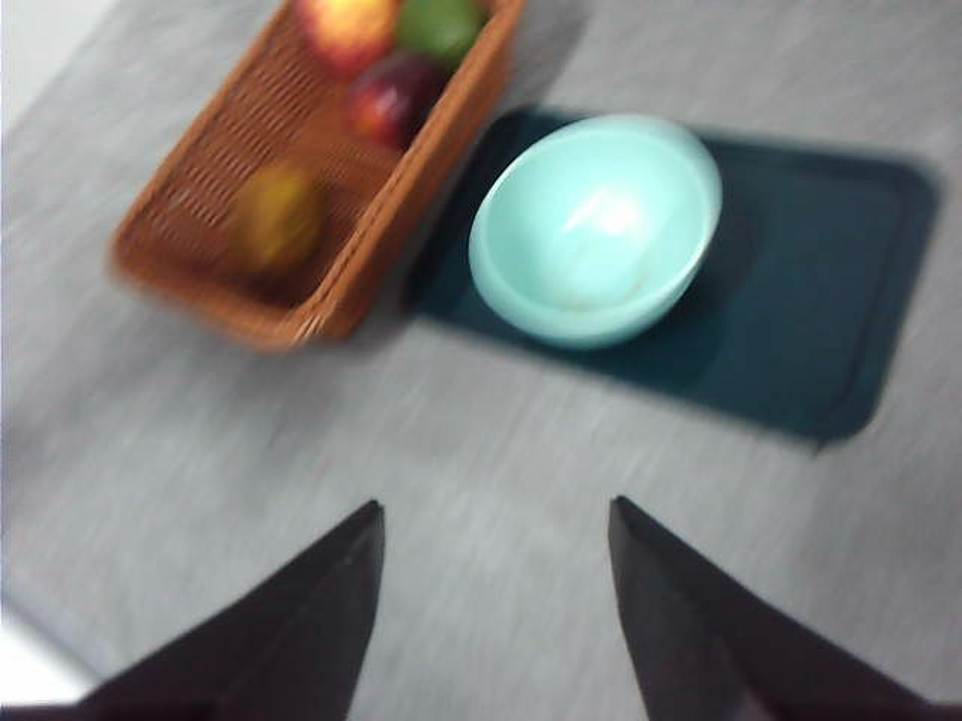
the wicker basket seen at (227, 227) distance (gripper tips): 43.6 cm.
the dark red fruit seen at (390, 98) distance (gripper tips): 35.9 cm.
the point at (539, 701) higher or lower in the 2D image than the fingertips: Lower.
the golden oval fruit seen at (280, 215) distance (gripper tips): 36.1 cm.
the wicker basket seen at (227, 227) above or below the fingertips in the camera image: Above.
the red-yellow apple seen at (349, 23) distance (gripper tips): 43.2 cm.
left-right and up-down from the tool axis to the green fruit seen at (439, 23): Left by 3.4 cm; up by 11.4 cm.
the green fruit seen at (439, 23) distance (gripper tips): 39.3 cm.
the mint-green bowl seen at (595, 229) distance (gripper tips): 29.4 cm.
